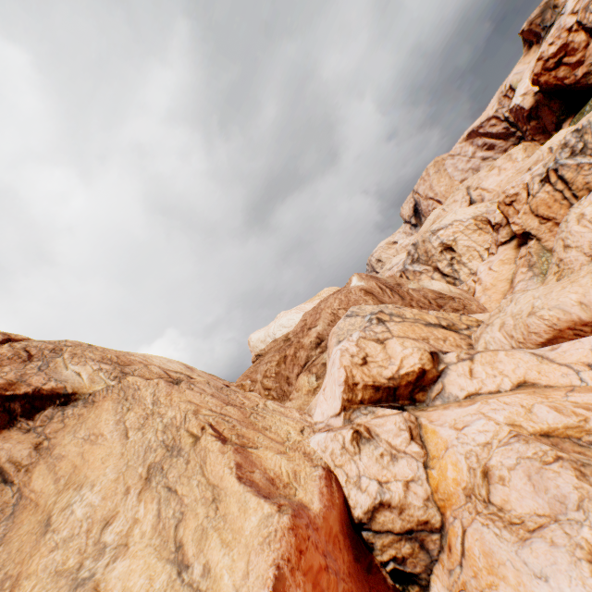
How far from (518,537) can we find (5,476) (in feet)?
48.5

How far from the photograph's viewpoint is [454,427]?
32.1 feet

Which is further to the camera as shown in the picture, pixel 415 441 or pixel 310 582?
pixel 415 441

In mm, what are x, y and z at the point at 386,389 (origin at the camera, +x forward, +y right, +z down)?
(12688, 3866, 4024)

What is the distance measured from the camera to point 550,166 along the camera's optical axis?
25875mm

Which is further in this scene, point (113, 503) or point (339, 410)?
point (339, 410)

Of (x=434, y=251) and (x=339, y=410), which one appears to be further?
(x=434, y=251)

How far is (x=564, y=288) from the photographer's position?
1142cm

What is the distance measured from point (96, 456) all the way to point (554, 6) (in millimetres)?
98564

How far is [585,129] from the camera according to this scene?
24.1 meters

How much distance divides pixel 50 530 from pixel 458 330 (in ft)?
59.2

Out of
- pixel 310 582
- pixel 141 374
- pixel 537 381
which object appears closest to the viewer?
pixel 310 582

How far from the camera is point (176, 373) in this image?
1761 cm

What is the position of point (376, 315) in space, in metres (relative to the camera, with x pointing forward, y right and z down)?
(16.42, 4.49, 1.10)

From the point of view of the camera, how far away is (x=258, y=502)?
7.04 meters

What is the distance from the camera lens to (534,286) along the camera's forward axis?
26500mm

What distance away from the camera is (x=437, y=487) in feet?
30.6

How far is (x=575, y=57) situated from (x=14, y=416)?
8240cm

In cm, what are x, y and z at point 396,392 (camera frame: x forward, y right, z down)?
(1279, 434, 418)

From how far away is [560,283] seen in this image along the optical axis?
12180 millimetres

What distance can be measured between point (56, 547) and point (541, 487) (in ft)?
38.6

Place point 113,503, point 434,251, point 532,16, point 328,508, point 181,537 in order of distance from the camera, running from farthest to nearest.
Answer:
point 532,16 > point 434,251 > point 328,508 > point 113,503 > point 181,537

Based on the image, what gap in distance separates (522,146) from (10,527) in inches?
2915
